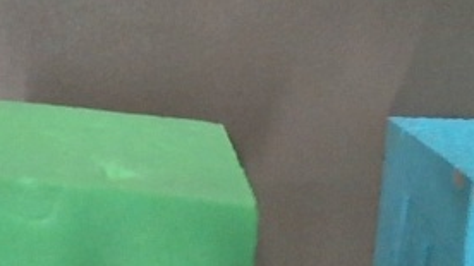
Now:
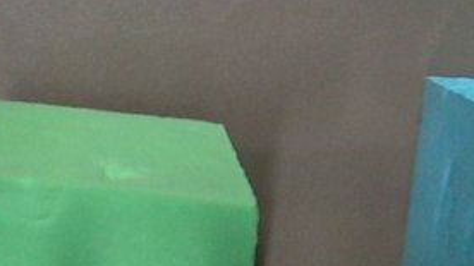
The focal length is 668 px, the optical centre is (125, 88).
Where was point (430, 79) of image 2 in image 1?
[391, 120]
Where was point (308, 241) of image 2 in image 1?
out of view
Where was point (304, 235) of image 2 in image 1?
[280, 264]
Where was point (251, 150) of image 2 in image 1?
hidden
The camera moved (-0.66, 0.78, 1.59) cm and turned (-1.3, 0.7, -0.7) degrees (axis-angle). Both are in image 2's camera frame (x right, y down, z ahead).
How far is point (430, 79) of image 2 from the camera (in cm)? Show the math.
Match in image 1: (391, 120)
Lens distortion: small
With the camera's turn undone = (391, 120) rotated by (1.3, -0.7, 0.7) degrees = (381, 108)
Disparity in x = 381 − 430 = -49 px
Pixels from centre = 381 − 125 = 256 px
Depth = (focal length × move right − pixels from centre × move ahead) ÷ disparity = (668 × (-0.66) − 256 × 1.59) ÷ (-49) = (-440.88 − 407.04) ÷ (-49) = -847.92 ÷ (-49) = 17.3 cm
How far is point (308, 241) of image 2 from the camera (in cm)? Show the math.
Match in image 1: out of view, so can't triangulate
Estimated depth ≈ 18.6 cm
